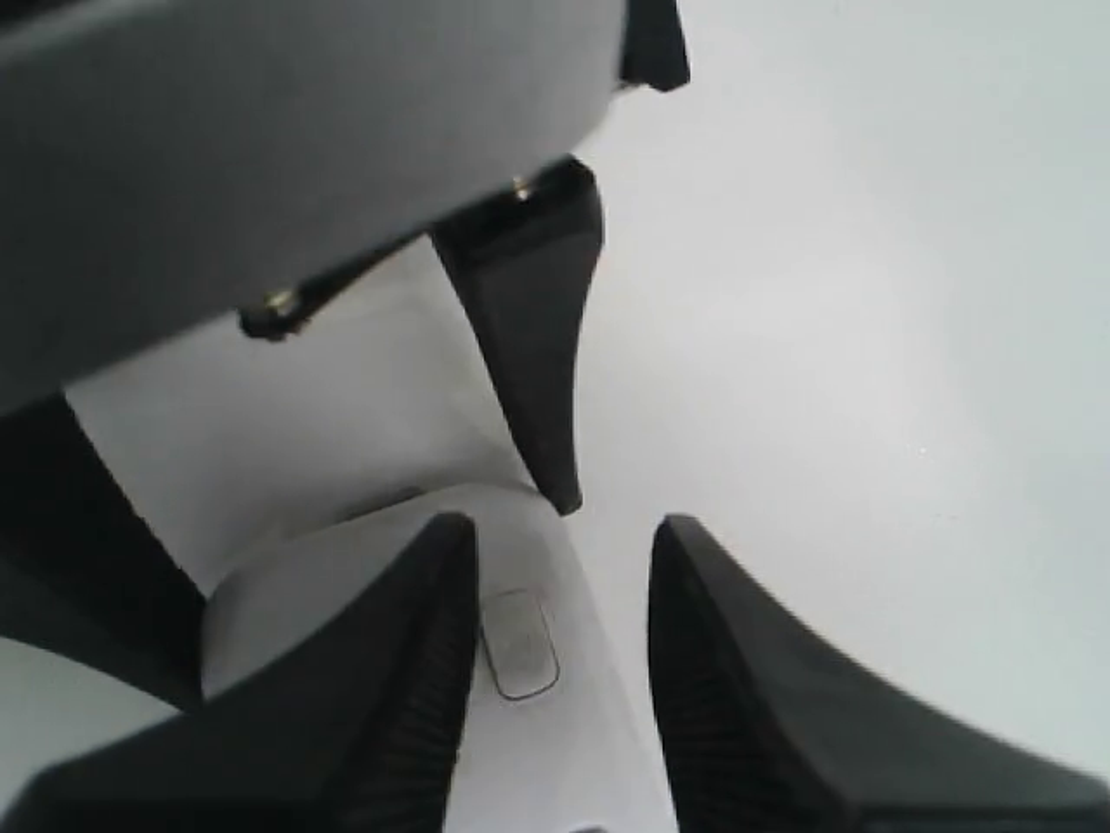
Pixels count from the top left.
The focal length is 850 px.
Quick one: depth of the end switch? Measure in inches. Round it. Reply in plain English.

The end switch sits about 6 inches away.

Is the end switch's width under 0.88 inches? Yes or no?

Yes.

